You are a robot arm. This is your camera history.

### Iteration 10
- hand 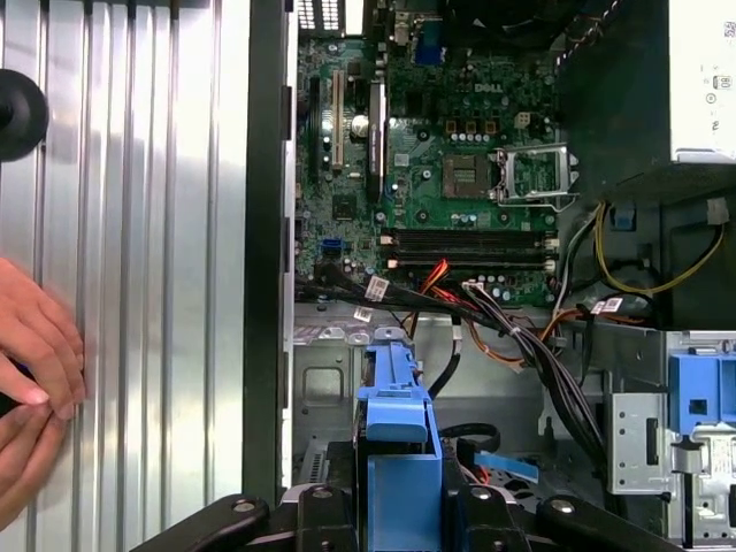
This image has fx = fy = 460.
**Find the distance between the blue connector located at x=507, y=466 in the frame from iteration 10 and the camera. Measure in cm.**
about 22.6 cm


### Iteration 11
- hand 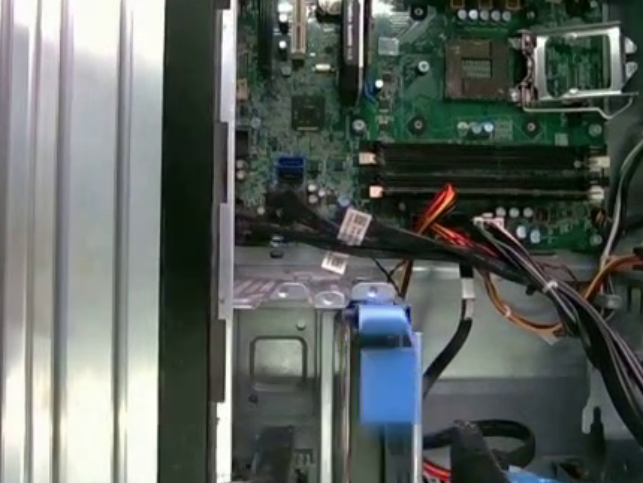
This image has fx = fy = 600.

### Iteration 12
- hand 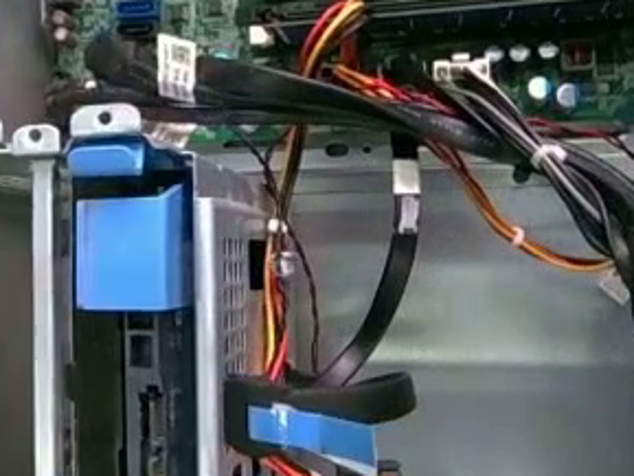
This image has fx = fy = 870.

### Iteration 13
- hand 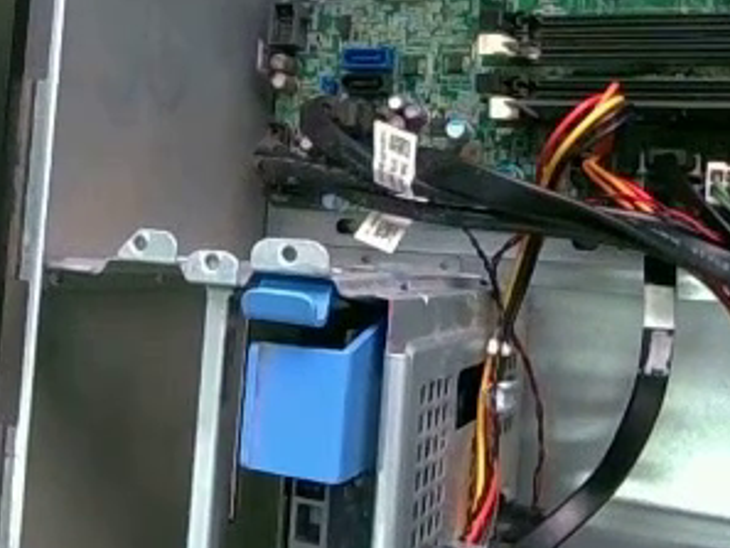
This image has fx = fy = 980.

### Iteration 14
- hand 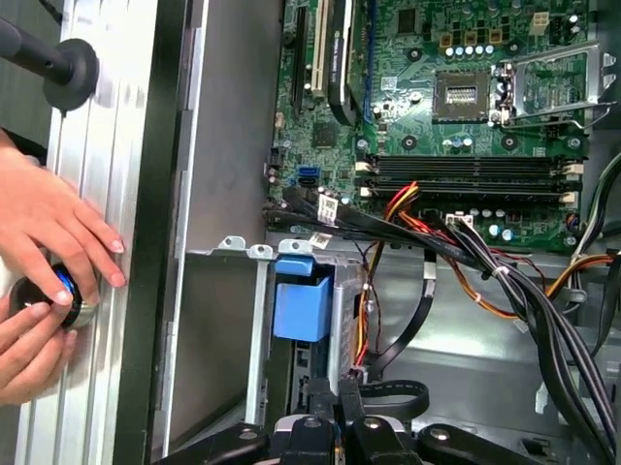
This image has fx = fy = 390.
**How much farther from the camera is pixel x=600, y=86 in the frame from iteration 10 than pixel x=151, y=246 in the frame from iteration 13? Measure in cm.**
15.3 cm


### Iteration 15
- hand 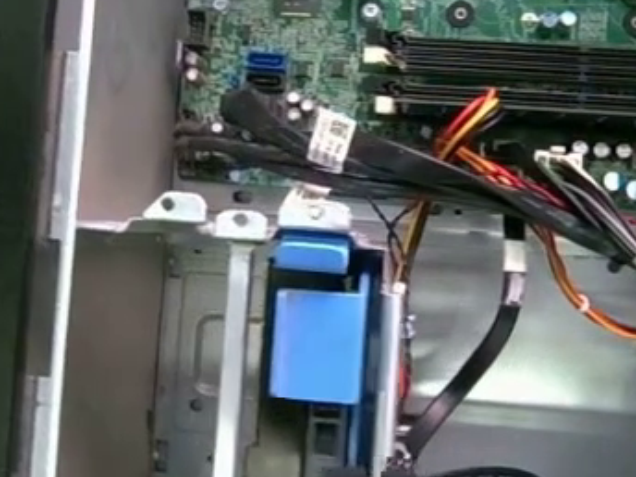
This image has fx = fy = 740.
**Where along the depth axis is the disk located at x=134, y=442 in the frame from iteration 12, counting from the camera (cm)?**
about 20.1 cm

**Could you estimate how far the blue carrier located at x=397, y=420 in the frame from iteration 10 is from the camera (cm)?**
about 12.7 cm

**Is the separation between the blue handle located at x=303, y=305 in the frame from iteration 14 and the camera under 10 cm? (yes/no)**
no

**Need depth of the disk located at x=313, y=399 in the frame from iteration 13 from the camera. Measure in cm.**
about 19.9 cm

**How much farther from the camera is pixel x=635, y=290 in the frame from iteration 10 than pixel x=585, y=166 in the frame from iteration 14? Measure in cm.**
9.9 cm

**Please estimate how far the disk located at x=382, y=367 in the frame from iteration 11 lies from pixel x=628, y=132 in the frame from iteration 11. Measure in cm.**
about 27.6 cm

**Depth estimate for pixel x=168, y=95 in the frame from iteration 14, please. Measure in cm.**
about 19.4 cm

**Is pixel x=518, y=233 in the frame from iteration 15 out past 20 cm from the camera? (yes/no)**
yes

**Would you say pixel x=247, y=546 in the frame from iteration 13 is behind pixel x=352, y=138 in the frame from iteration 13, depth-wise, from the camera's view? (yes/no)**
no

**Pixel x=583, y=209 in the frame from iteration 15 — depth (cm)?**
about 25.4 cm

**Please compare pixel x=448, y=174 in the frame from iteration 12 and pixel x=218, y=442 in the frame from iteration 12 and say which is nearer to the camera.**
pixel x=218, y=442 in the frame from iteration 12

